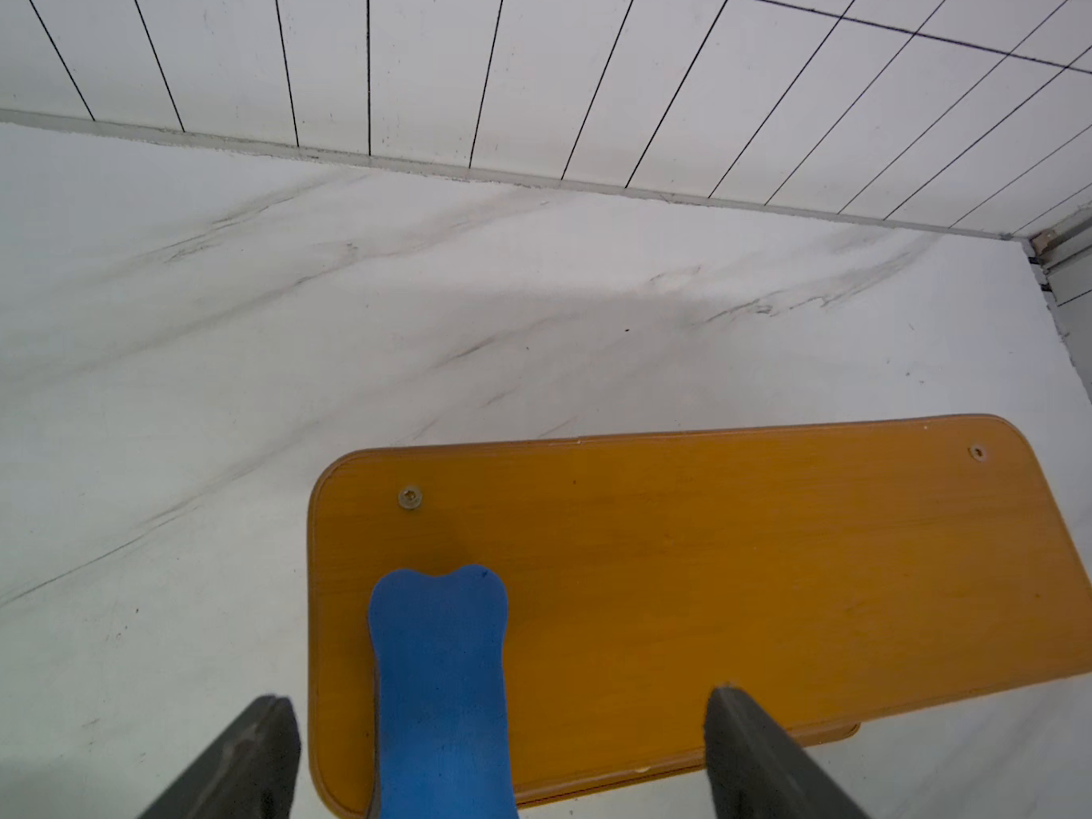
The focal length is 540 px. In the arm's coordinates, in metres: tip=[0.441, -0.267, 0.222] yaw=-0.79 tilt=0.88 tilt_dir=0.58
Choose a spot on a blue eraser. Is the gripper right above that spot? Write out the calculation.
Blue eraser: at (442, 706)
Going straight down, the gripper lands at: (446, 693)
Gap right in the image: about -0.001 m
Gap up in the image: about -0.002 m
Image right, in the arm's axes = (cos(yaw), sin(yaw)) = (cos(-0.79), sin(-0.79)) = (0.704, -0.710)
Image up, in the arm's axes = (-sin(yaw), cos(yaw)) = (0.710, 0.704)
Move = gap right * image right + gap up * image up = -0.001 * (0.704, -0.710) + (-0.002) * (0.710, 0.704) = (-0.002, -0.001) m
New position = tip + move = (0.441, -0.267) + (-0.002, -0.001) = (0.439, -0.268) m
Distance to move = sqrt((-0.002)^2 + (-0.001)^2) = 0.002 m
Lined up (within 0.02 m)? 0.002 < 0.02, so yes
